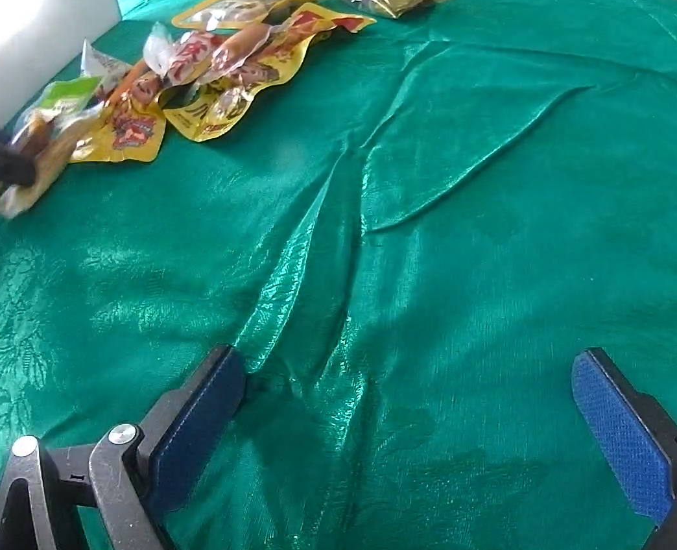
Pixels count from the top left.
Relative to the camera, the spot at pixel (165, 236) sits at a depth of 0.166m.
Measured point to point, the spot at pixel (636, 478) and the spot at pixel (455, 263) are 0.094m apart.
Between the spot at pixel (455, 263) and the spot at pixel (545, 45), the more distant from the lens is the spot at pixel (545, 45).
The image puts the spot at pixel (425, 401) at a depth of 0.112m.
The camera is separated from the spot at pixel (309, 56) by 0.245m.
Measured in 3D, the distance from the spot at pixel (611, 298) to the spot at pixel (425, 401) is 0.076m.
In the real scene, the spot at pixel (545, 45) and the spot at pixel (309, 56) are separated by 0.172m, point to point.
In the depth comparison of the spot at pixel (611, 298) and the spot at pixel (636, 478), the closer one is the spot at pixel (636, 478).
